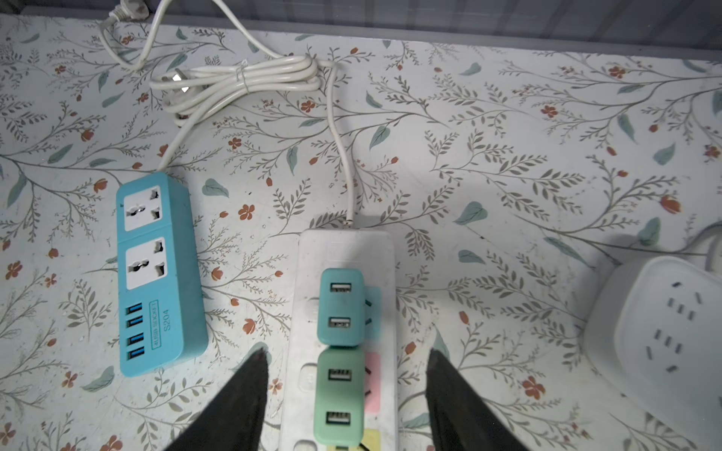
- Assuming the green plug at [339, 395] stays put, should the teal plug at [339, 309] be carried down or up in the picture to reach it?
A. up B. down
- B.
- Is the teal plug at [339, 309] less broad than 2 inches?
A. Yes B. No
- A.
